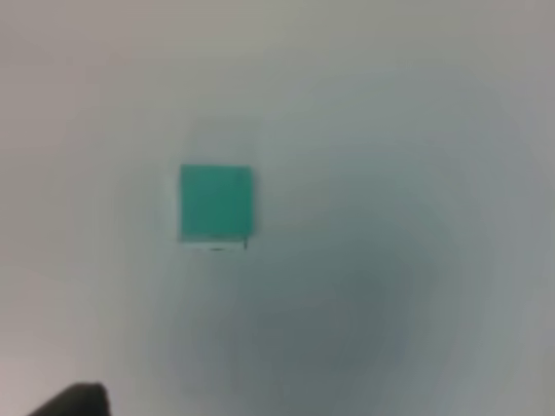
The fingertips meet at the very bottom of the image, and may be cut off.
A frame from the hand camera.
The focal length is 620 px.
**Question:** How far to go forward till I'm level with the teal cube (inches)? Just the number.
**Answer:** 9.5

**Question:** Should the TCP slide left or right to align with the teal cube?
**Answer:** left

